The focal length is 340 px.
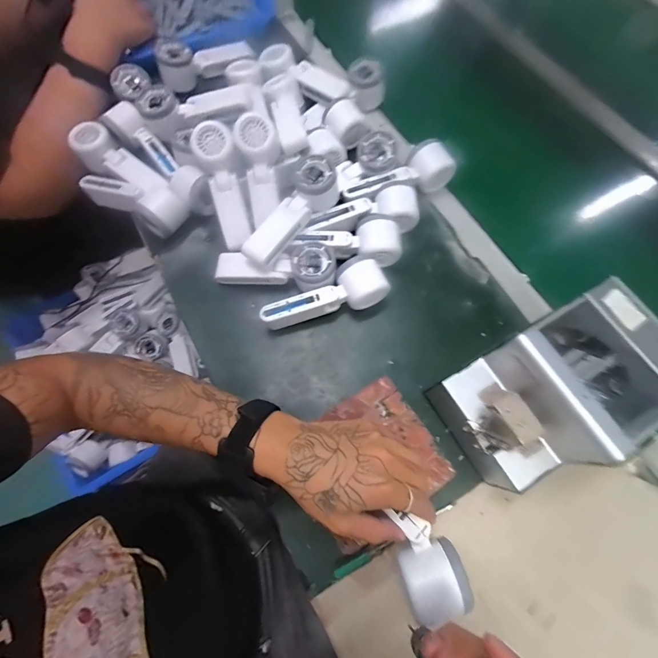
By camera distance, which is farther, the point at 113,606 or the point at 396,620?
the point at 396,620

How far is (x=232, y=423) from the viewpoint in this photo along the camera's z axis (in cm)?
30.4

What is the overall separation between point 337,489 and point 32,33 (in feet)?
2.971

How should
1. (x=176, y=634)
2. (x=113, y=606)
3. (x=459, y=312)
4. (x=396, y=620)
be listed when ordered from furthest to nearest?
1. (x=459, y=312)
2. (x=396, y=620)
3. (x=176, y=634)
4. (x=113, y=606)

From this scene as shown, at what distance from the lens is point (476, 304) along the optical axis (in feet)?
1.524

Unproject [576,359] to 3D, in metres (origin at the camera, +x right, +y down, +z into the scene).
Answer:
(0.236, 0.029, 0.321)

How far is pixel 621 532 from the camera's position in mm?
367

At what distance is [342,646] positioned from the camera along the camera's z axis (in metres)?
0.344

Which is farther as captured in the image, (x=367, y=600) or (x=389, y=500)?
(x=367, y=600)

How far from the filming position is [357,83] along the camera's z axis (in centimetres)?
55.2

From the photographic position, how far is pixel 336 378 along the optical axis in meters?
0.433

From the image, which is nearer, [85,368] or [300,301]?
[85,368]

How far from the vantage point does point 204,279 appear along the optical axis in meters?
0.487

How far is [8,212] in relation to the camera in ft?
1.687

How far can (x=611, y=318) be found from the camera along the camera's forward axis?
0.304 metres

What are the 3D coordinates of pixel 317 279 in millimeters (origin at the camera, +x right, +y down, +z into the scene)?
(-14, -63, 432)

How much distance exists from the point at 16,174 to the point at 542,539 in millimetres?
817

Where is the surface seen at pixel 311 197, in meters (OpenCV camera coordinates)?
(-0.025, -0.179, 0.459)

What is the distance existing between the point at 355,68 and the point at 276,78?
0.128 metres

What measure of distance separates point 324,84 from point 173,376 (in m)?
0.523

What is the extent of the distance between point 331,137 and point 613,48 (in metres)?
0.976

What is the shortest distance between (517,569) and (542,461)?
139 mm

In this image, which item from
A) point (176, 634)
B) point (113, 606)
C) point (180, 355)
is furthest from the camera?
point (180, 355)
